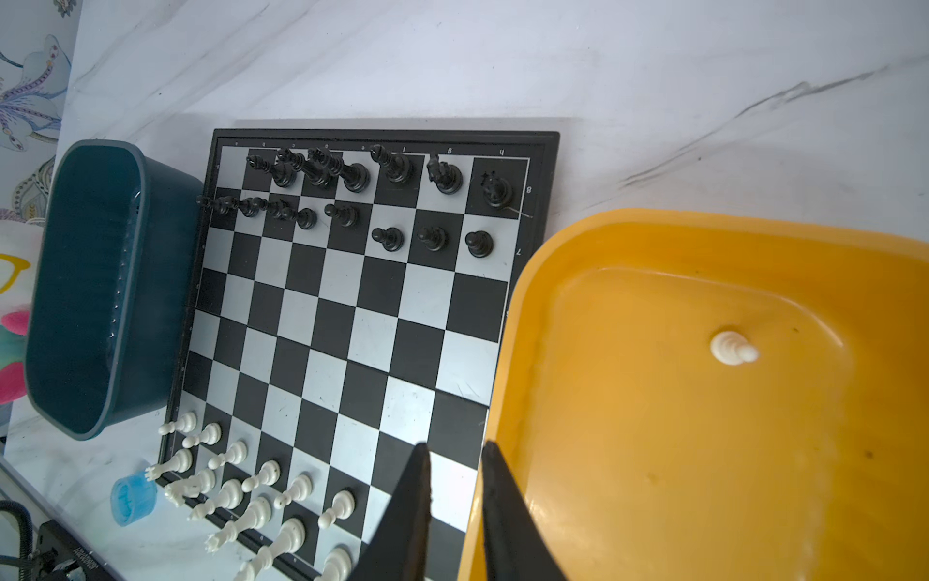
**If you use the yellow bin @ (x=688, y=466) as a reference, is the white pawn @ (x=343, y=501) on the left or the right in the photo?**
left

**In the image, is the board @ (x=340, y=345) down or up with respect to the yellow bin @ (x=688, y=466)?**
up

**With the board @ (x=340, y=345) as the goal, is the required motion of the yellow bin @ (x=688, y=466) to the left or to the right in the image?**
left

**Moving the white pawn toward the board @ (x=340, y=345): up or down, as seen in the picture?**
up

